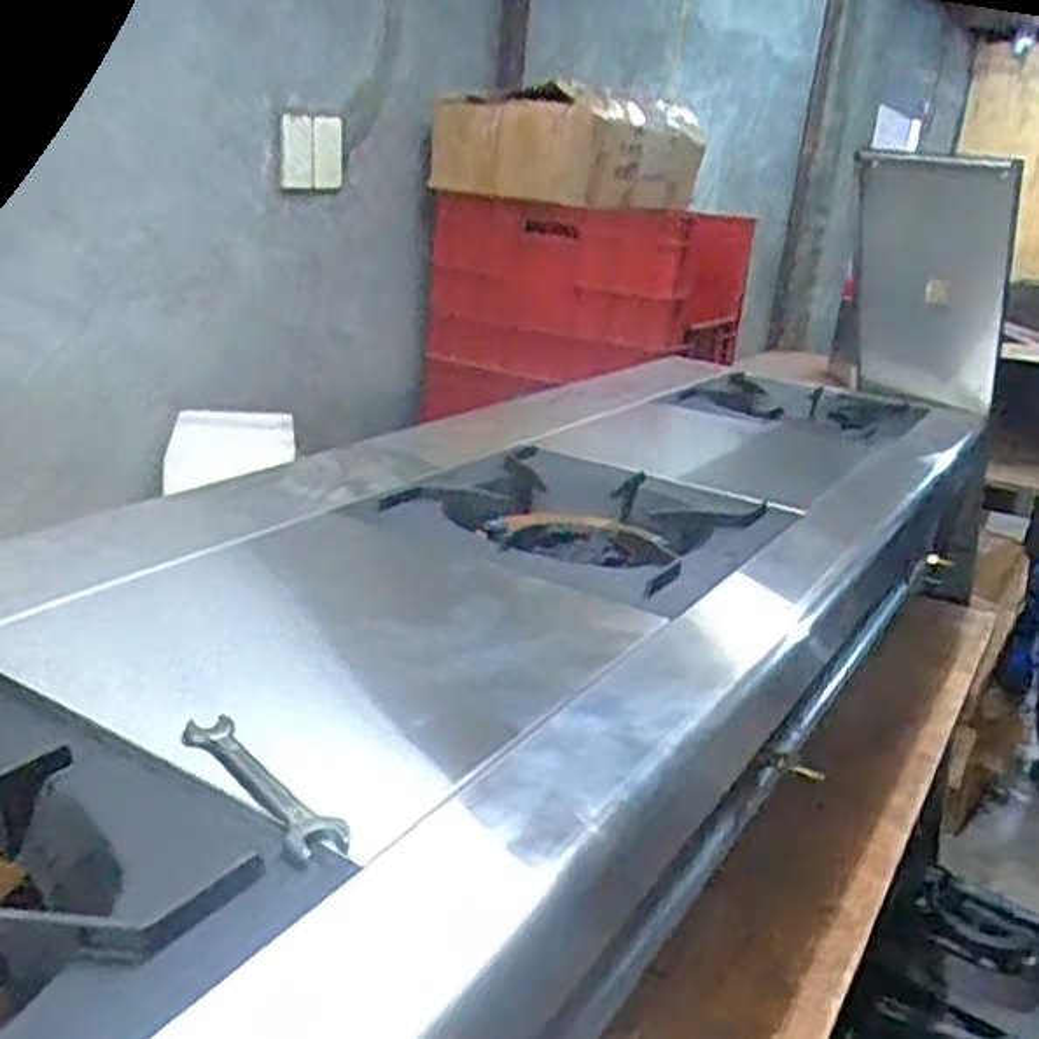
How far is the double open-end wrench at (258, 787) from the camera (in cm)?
44.5
